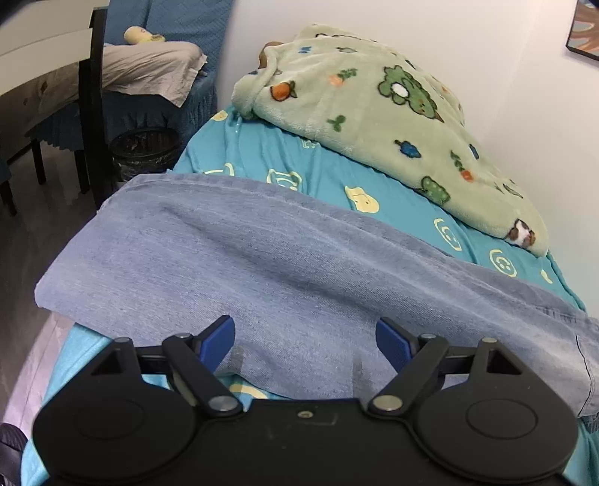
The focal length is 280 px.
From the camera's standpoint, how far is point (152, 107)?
2.061ft

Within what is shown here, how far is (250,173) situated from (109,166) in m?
0.46

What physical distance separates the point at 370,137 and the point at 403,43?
2.356ft

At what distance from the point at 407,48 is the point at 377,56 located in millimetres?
449

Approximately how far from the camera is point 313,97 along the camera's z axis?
511mm

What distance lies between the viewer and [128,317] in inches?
7.31

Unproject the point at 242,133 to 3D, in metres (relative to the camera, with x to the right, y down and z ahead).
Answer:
(-0.125, -0.239, 0.496)

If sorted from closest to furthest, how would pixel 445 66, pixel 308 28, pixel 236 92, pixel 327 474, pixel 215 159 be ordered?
pixel 327 474 < pixel 215 159 < pixel 236 92 < pixel 308 28 < pixel 445 66

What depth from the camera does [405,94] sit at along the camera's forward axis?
54.5cm

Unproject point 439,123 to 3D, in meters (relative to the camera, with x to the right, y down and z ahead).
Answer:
(0.316, -0.316, 0.554)

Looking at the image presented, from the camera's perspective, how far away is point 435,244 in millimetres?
417

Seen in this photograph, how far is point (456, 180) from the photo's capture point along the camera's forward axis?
0.52m

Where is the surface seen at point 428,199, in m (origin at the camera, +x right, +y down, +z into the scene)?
(0.245, -0.115, 0.516)

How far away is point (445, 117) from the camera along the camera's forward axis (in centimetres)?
58.7

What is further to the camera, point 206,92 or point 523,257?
point 206,92

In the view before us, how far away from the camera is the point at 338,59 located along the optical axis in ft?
1.78

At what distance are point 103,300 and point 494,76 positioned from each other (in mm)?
1454

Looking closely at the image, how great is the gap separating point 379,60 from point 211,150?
1.585 feet

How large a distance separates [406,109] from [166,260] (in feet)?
1.88

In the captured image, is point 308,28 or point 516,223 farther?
point 308,28

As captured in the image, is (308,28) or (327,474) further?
(308,28)

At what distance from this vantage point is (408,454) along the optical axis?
0.139 feet

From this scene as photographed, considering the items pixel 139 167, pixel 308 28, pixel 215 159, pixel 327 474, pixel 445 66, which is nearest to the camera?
pixel 327 474
